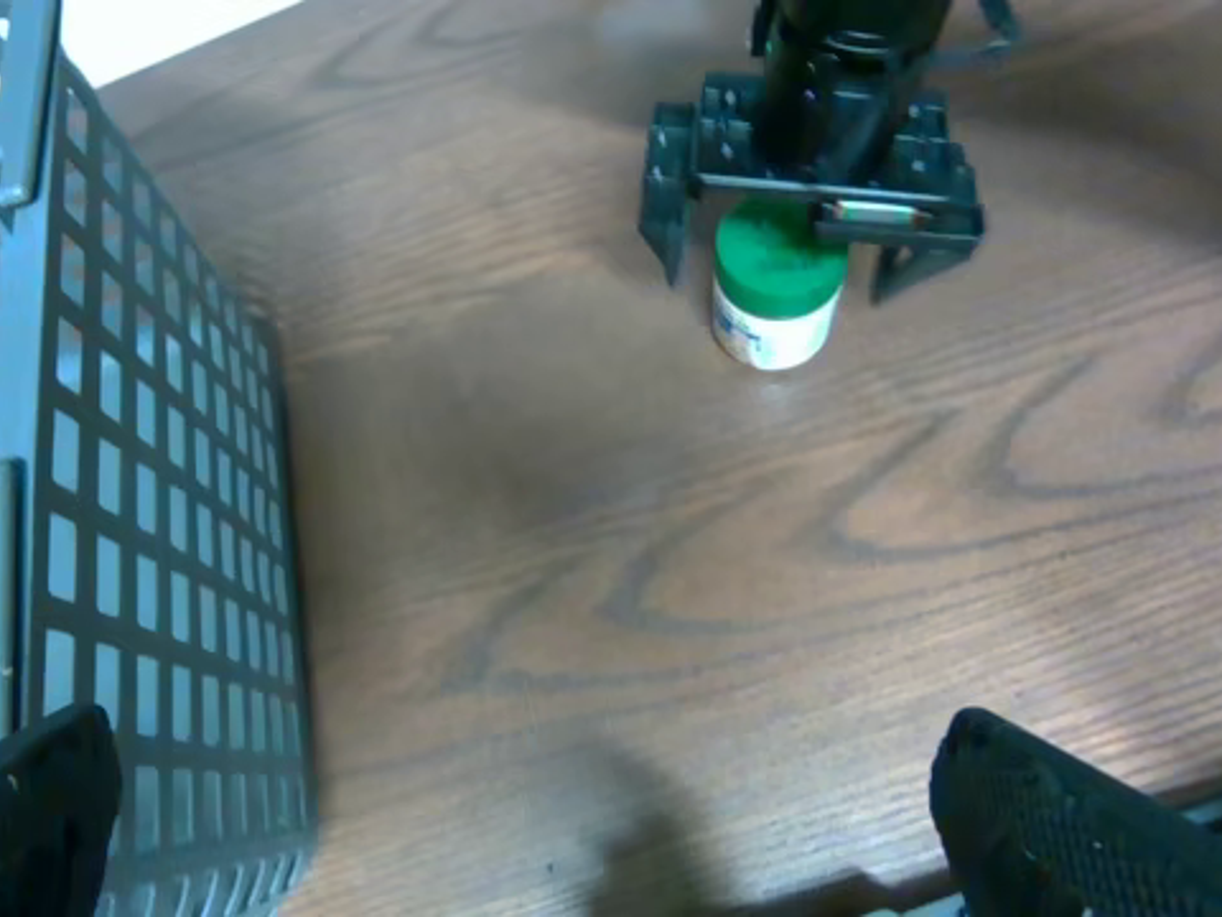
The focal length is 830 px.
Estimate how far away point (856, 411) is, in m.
0.462
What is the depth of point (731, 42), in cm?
57.6
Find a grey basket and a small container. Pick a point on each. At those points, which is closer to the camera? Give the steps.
Grey basket: pixel (3, 538), depth ≈ 20.1 cm
Small container: pixel (780, 268), depth ≈ 38.6 cm
Depths: 20.1 < 38.6
Closer: grey basket
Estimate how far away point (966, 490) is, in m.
0.435
